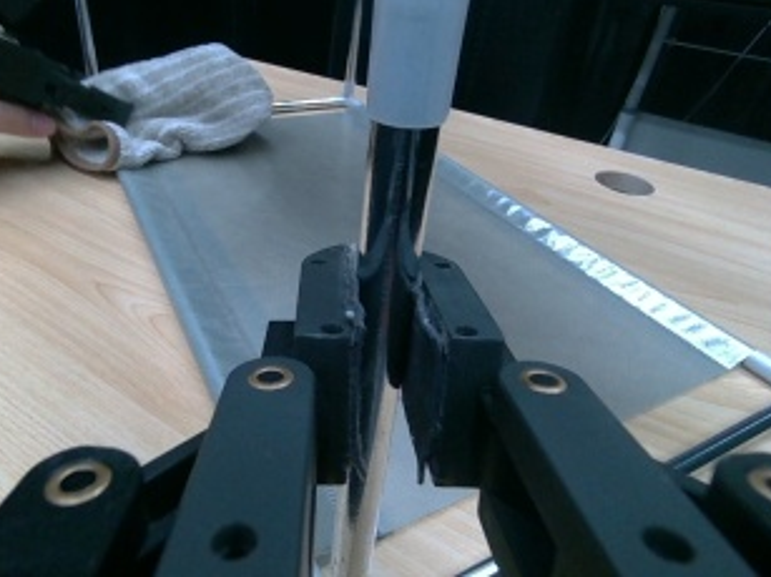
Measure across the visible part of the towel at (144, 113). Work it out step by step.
Real size ≈ 17.4 cm
Endpoints: (57, 135), (264, 83)
Apparent size = √((264 - 57)² + (135 - 83)²) = 213 px
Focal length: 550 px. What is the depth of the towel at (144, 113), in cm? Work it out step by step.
Depth = focal length · real size / apparent size = 550 · 17.4 / 213 = 44.9 cm
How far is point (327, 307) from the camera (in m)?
0.09
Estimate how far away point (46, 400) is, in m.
0.24
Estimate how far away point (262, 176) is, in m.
0.44
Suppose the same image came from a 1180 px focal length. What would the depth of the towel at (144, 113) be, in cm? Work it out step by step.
Depth = focal length · real size / apparent size = 1180 · 17.4 / 213 = 96.4 cm
